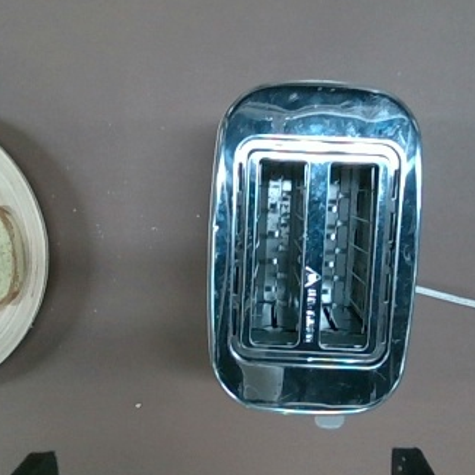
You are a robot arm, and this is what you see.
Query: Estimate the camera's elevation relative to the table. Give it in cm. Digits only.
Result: 59.6
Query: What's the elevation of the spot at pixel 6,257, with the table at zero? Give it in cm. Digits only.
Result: 4.2
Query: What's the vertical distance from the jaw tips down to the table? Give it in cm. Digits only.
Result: 44.0
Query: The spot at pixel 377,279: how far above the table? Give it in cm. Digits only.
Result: 17.5
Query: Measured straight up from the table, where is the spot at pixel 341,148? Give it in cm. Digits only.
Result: 18.3
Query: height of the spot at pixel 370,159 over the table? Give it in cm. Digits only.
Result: 18.1
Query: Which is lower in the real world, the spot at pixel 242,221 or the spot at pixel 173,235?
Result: spot at pixel 173,235
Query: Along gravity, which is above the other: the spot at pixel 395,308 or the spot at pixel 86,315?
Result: spot at pixel 395,308
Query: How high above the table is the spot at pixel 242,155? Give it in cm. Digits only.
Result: 18.2
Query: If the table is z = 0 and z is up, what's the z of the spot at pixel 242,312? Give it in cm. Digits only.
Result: 18.1
